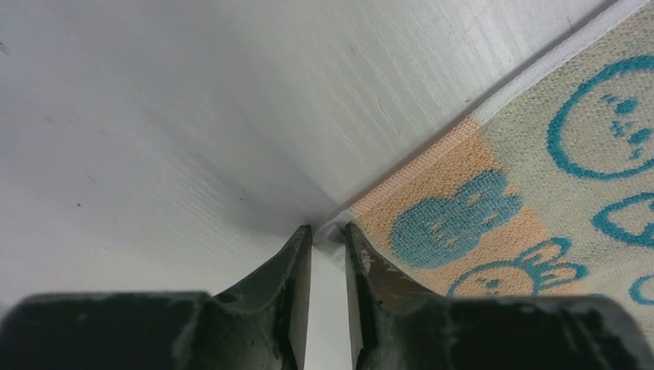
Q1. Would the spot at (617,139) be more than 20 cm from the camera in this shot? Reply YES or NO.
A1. NO.

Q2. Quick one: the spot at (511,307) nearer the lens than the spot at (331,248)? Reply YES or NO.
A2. YES.

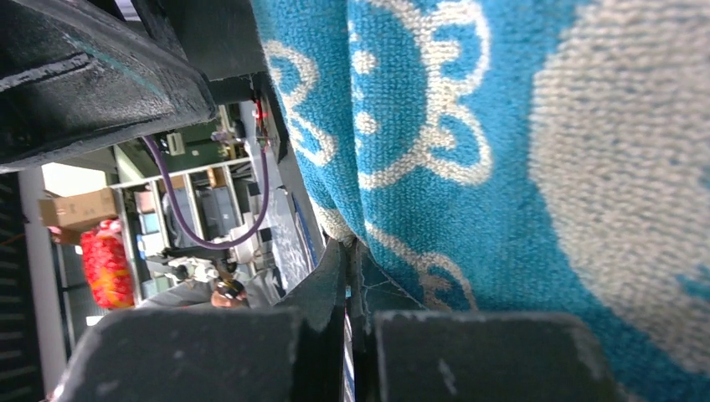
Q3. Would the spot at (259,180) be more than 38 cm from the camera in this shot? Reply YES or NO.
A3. YES.

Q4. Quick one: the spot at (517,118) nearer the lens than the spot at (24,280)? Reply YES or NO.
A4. YES.

